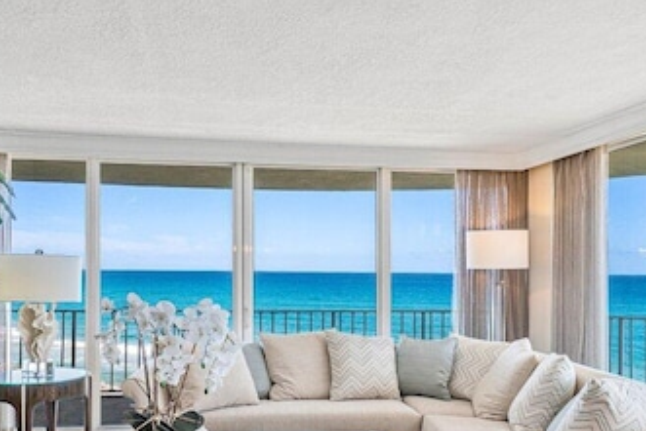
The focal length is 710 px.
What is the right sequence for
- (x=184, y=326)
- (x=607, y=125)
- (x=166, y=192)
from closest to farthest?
(x=184, y=326) < (x=607, y=125) < (x=166, y=192)

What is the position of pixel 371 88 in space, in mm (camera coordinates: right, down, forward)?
(267, -698, 4038)

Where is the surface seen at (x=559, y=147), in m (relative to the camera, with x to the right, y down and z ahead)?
(1.80, -0.51, 5.58)

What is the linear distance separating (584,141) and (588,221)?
0.58 meters

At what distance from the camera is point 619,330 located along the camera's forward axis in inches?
197

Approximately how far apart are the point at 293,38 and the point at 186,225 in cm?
294

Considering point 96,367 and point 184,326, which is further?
point 96,367

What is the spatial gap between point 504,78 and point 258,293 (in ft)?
9.40

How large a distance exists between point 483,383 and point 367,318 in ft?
6.14

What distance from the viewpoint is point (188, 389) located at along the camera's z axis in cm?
316

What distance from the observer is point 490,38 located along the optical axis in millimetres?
3173

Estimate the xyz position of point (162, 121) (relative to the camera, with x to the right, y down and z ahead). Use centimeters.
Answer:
(-110, -63, 489)

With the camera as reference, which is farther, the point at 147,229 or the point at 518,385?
the point at 147,229

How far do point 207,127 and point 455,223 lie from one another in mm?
2315

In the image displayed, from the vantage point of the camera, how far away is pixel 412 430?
4082 mm

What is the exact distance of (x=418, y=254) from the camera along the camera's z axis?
20.0ft

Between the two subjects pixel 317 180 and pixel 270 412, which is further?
pixel 317 180

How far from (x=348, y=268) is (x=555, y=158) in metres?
1.87

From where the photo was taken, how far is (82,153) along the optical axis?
213 inches

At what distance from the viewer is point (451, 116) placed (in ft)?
15.5

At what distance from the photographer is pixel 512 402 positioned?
3948mm

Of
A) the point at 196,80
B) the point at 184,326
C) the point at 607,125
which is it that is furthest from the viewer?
the point at 607,125

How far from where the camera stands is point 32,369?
4697 millimetres
